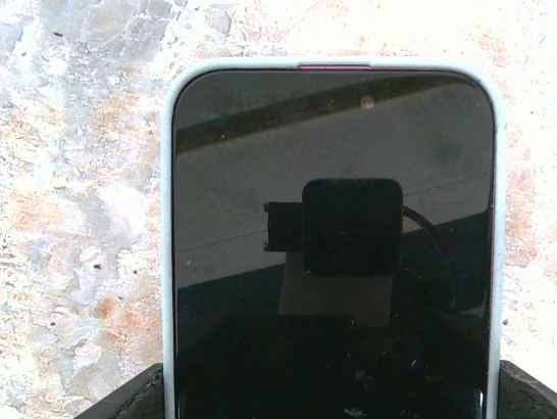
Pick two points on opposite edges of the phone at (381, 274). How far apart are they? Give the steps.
Real span ≈ 7.3 cm
Opposite edges: (163, 274), (501, 274)
Span in the image = 501 − 163 = 338 px
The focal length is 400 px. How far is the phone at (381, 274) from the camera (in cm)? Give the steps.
Depth = focal length × real span / span in the image = 400 × 7.3 / 338 = 8.6 cm
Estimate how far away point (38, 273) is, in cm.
9.7
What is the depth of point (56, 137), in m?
0.10
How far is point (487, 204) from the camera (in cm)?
8.5
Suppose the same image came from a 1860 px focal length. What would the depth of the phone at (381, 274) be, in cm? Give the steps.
Depth = focal length × real span / span in the image = 1860 × 7.3 / 338 = 40.2 cm
